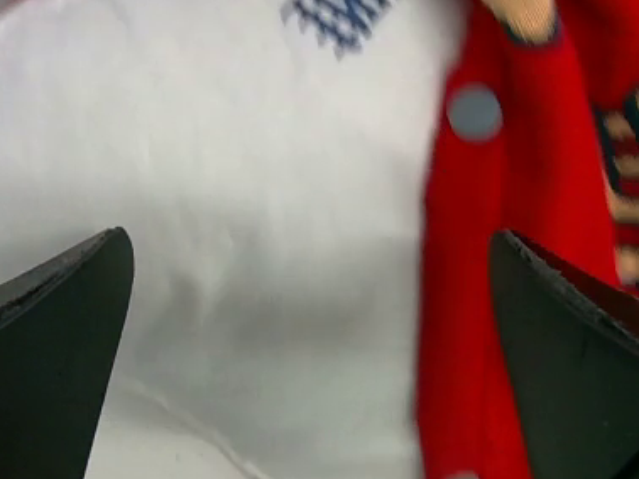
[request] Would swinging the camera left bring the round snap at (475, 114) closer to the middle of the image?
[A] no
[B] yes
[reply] A
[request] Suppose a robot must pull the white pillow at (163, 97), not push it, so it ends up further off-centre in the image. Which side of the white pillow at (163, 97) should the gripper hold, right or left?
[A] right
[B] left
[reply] B
